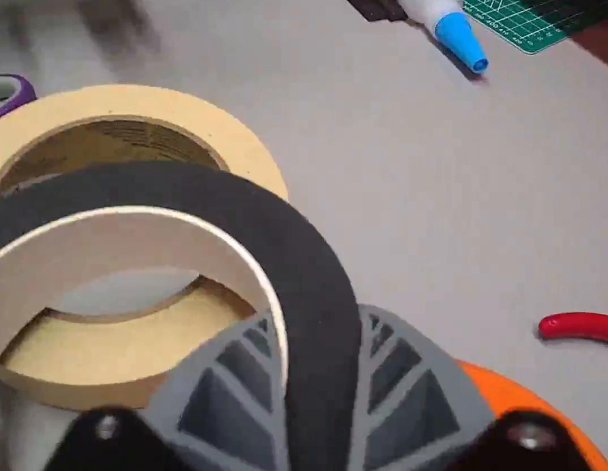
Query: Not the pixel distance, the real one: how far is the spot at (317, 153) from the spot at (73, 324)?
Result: roughly 0.127 metres
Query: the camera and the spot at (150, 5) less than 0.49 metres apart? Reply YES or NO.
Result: YES
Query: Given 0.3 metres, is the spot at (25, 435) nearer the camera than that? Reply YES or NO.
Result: YES
